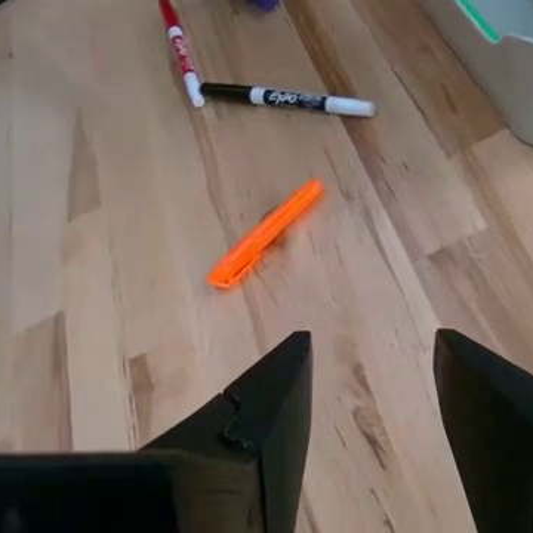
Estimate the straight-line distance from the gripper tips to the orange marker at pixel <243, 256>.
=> 7.2 inches
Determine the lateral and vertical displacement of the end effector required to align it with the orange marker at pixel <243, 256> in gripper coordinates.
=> 2.4 inches to the left; 1.5 inches down
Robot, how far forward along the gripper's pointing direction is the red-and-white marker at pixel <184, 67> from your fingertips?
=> 11.7 inches
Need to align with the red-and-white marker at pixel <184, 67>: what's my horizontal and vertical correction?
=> 4.9 inches to the left; 2.8 inches up
